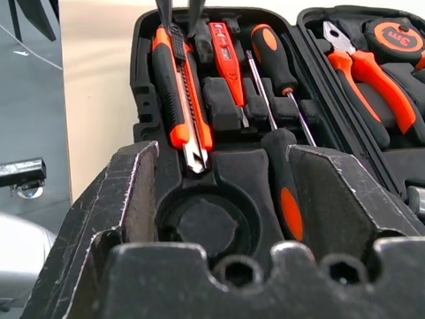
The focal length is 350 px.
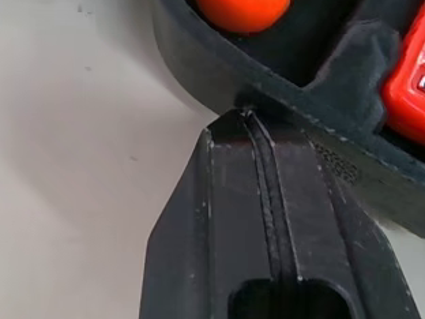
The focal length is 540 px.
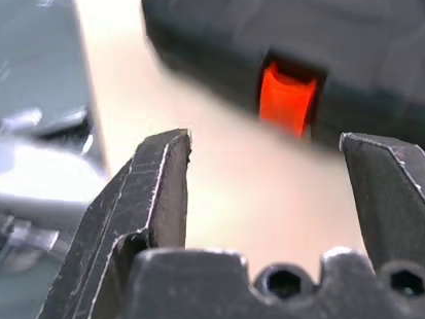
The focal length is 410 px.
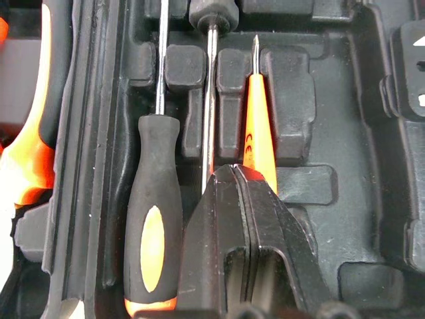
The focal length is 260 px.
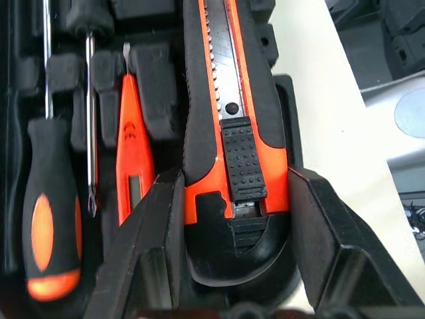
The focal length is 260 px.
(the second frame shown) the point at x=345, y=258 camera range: 63 mm.
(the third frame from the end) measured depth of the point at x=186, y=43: 247 mm.
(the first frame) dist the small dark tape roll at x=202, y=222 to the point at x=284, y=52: 169 mm.
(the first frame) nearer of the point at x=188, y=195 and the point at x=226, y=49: The point at x=188, y=195.
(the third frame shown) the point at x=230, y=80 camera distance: 239 mm.
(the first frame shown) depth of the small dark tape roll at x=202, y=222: 201 mm.
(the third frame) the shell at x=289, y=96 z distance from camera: 209 mm.
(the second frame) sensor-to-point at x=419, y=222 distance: 100 mm.
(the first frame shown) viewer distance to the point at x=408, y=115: 266 mm.
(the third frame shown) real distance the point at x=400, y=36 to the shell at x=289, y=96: 70 mm.
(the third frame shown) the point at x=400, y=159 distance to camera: 75 mm.
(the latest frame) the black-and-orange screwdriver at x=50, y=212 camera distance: 110 mm.
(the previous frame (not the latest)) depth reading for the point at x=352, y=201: 117 mm.
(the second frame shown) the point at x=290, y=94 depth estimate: 90 mm.
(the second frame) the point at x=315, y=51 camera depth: 115 mm.
